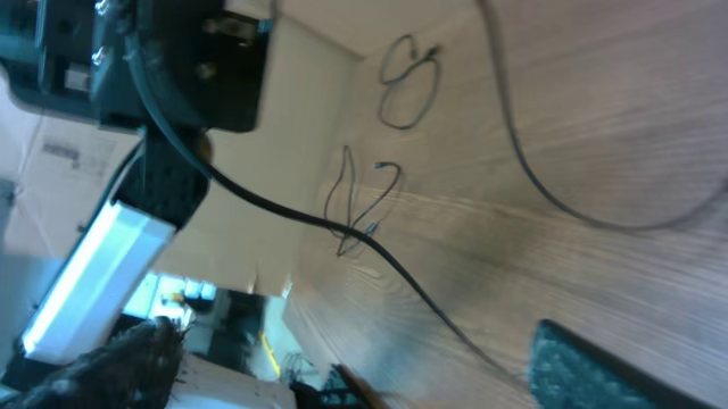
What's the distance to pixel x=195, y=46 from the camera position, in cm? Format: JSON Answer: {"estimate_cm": 16.8}
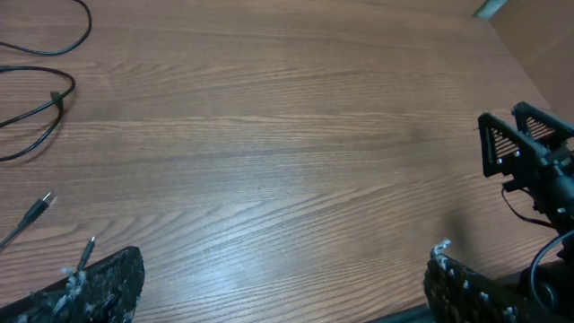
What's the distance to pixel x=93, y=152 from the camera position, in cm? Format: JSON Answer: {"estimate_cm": 42.8}
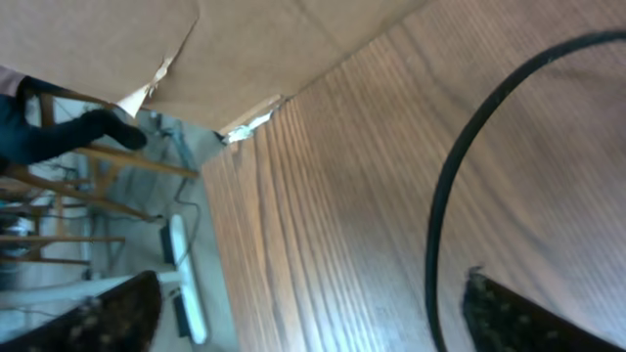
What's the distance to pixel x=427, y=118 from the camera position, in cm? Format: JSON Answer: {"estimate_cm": 23.3}
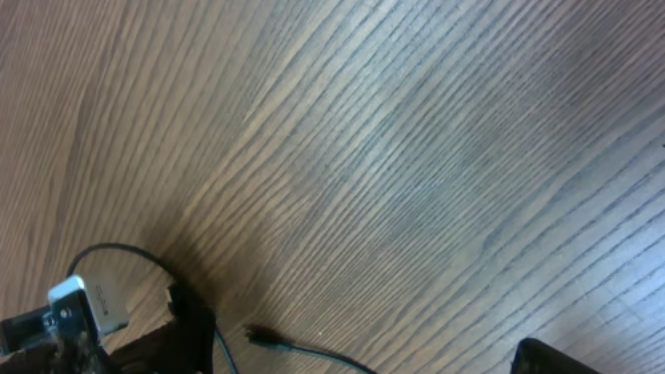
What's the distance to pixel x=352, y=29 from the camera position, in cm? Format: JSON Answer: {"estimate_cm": 25.5}
